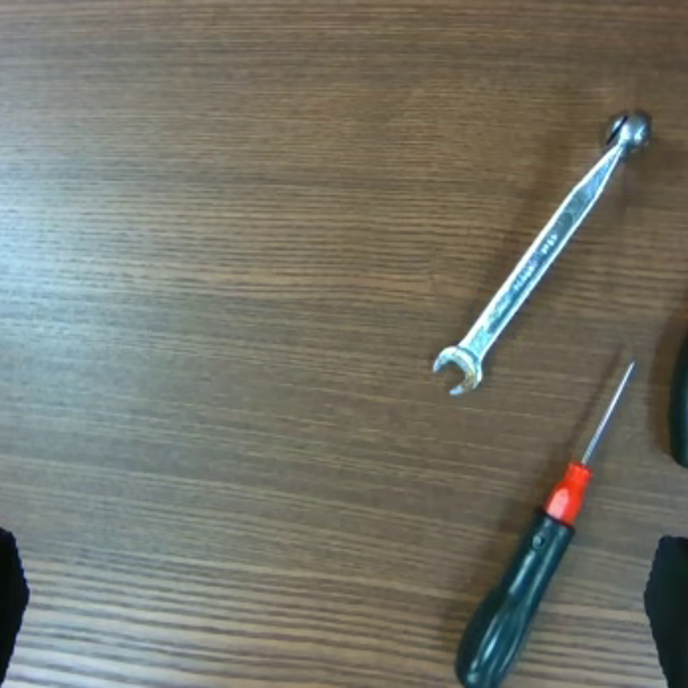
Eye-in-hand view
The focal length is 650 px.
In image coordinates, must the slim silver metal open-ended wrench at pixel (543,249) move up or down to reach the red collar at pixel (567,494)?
down
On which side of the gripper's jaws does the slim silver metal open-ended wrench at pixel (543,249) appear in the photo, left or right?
right
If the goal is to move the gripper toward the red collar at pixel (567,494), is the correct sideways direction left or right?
right
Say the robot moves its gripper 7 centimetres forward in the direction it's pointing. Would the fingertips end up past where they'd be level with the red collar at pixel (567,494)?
Nope
